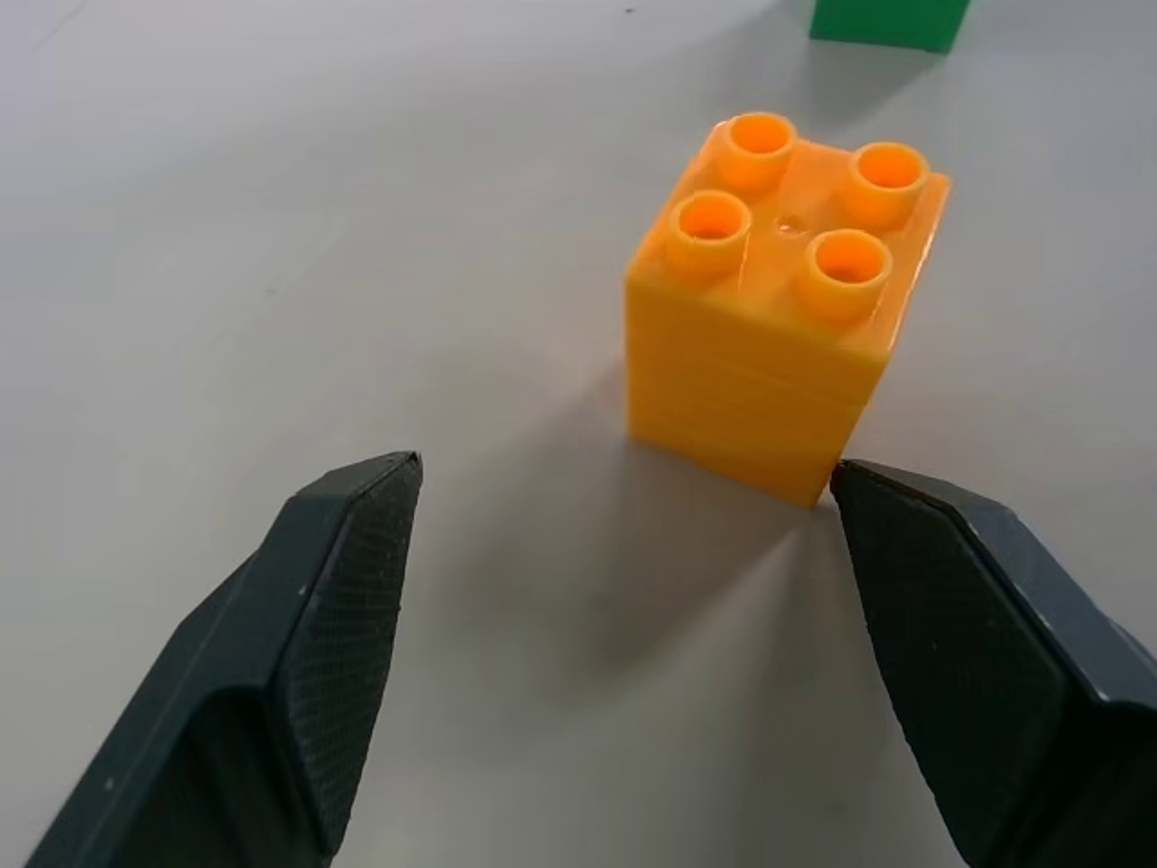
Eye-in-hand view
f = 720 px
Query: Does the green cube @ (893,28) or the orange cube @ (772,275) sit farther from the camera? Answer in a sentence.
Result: In this photo, of the green cube @ (893,28) and the orange cube @ (772,275), the more distant one is the green cube.
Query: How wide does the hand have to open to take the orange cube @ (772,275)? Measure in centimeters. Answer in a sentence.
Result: The span of the orange cube @ (772,275) from edge to edge is 3.3 centimeters.
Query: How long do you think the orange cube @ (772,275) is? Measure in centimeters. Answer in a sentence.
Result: Based on the photo, the length of the orange cube @ (772,275) is estimated at 4.9 centimeters.
